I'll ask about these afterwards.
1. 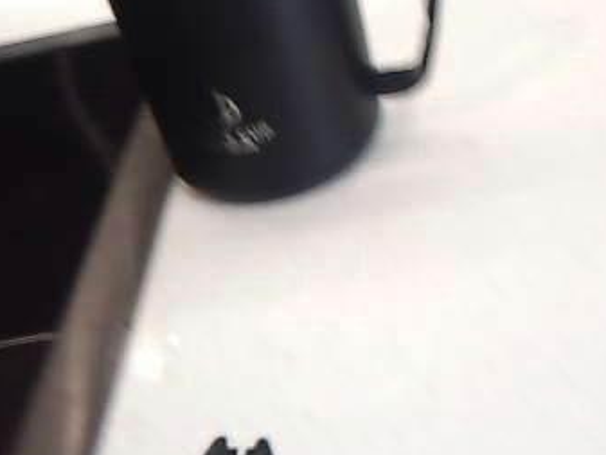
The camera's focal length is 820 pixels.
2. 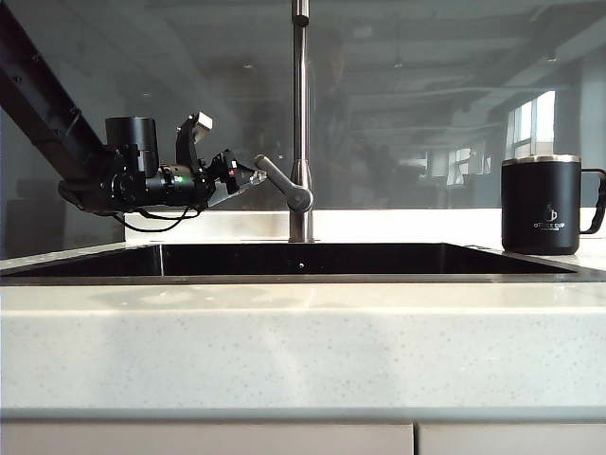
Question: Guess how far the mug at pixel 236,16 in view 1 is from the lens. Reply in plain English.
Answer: Roughly 0.243 metres from the viewpoint.

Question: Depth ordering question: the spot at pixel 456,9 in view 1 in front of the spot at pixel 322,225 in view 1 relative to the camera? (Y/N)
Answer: N.

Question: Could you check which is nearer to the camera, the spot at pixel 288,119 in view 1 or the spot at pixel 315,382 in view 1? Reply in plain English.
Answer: The spot at pixel 315,382 in view 1 is in front.

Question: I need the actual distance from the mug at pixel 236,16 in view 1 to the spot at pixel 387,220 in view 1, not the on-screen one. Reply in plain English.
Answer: That's roughly 0.081 metres.

